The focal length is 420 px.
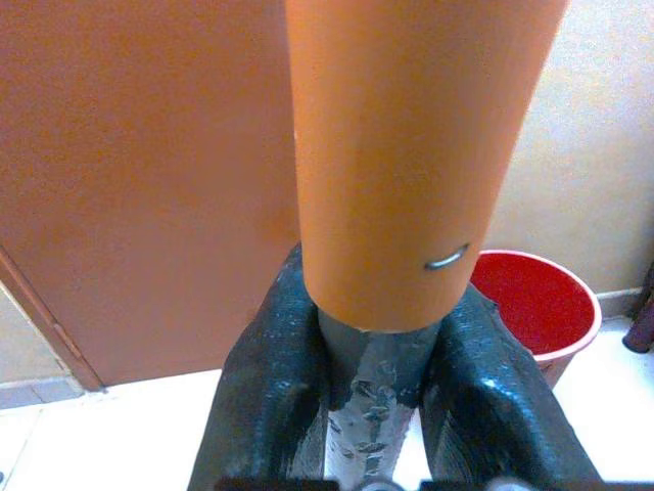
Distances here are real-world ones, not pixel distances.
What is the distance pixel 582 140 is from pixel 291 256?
2.813ft

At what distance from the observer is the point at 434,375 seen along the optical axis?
6.9 centimetres

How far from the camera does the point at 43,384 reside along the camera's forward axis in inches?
36.04

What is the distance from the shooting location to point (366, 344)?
0.206 ft

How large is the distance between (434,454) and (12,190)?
838 mm

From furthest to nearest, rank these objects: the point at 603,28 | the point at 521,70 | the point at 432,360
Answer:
1. the point at 603,28
2. the point at 432,360
3. the point at 521,70

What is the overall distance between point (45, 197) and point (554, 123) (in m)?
0.895

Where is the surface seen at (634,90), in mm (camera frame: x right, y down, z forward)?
(525, -269, 718)

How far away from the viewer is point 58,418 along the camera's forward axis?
933 millimetres

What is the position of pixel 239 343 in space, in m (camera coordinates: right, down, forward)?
(-0.015, 0.016, 0.066)

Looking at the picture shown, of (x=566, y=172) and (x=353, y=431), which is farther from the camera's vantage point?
(x=566, y=172)

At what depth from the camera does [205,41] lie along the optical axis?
598 millimetres

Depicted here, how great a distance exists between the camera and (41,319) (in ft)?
2.745

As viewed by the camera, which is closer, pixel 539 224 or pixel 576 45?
pixel 576 45

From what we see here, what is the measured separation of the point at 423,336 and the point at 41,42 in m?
0.723

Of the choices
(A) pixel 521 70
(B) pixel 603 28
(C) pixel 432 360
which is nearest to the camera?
(A) pixel 521 70

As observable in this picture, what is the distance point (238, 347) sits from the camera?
6.5 centimetres

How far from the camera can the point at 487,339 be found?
0.065m

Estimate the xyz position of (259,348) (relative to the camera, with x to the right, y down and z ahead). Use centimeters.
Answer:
(-1.1, 1.5, 6.2)

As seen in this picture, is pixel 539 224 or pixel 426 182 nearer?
pixel 426 182

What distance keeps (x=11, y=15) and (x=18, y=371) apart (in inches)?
28.57

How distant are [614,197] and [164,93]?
0.887 meters

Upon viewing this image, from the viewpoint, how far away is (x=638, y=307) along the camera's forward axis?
99.6 centimetres
